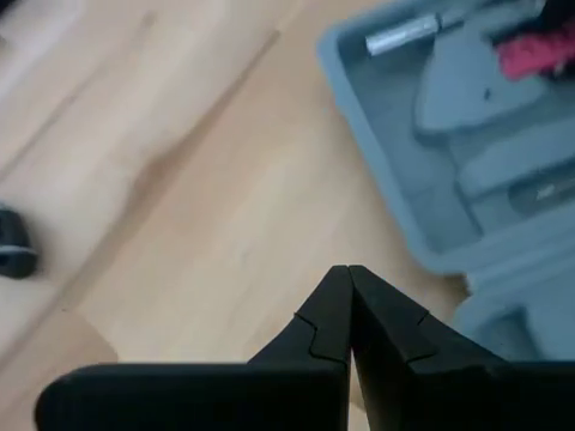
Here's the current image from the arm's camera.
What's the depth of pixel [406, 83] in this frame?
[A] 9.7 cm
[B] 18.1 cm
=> B
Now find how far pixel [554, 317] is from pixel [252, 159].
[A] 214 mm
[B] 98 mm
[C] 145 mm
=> C
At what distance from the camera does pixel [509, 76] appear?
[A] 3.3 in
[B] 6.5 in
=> B
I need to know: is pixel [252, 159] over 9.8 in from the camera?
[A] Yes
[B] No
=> B
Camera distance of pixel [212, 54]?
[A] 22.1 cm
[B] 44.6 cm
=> A
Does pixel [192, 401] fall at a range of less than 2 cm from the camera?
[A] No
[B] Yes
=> A
